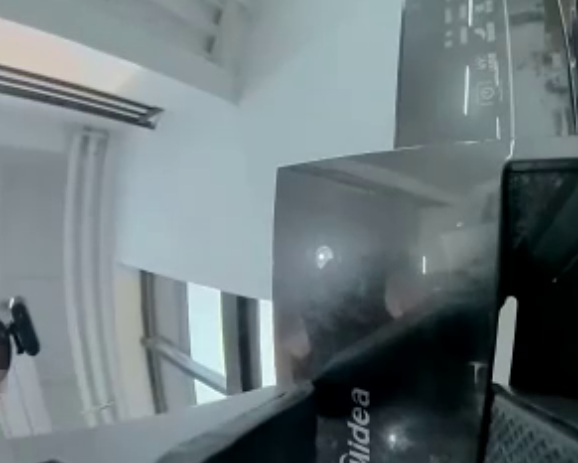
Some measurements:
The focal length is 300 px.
In the real scene, the spot at pixel (465, 82) and the spot at pixel (167, 364) are separated by 3.71m, point to point.
Measured from the camera, the spot at pixel (167, 364) is 3.22m away.
The spot at pixel (267, 92) lies at roughly 1.73m from the camera.
The spot at pixel (477, 86) has a depth from the camera of 0.17m.
The spot at pixel (155, 88) is at a depth of 1.72m.
Seen from the camera, the spot at pixel (465, 82) lies at a depth of 0.17m.
Looking at the spot at pixel (136, 215) and the spot at pixel (231, 40), the camera sits closer to the spot at pixel (231, 40).
